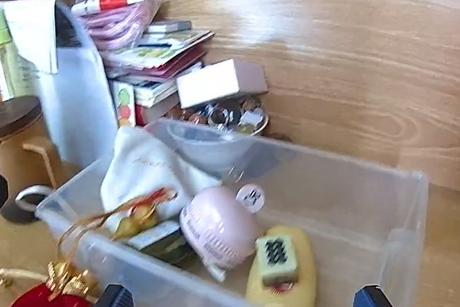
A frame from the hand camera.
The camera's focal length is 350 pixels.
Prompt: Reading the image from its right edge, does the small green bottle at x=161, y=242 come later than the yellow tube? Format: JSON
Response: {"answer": "yes"}

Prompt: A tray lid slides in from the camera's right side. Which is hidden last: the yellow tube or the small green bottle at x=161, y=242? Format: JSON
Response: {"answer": "the small green bottle"}

